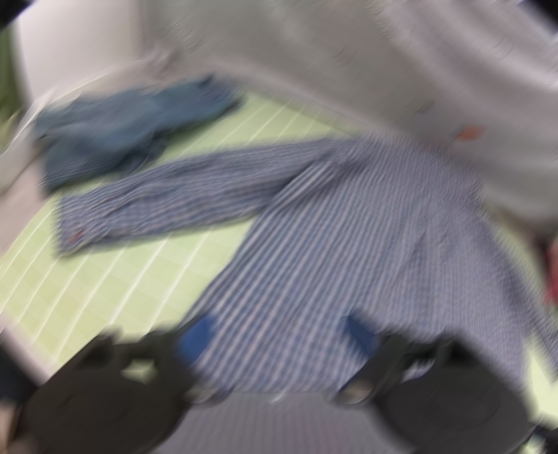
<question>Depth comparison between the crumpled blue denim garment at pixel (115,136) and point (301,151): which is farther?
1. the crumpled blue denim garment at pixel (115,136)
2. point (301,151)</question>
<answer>2. point (301,151)</answer>
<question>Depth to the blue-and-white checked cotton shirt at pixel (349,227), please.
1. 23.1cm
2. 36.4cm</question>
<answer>2. 36.4cm</answer>
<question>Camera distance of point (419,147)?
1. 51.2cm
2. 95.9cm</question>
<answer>1. 51.2cm</answer>
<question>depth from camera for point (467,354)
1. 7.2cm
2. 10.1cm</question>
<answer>1. 7.2cm</answer>
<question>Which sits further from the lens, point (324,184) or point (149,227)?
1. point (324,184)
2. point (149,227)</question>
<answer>1. point (324,184)</answer>
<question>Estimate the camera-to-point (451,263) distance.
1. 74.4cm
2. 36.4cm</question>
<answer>2. 36.4cm</answer>
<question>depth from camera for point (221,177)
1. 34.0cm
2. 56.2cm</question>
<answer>1. 34.0cm</answer>
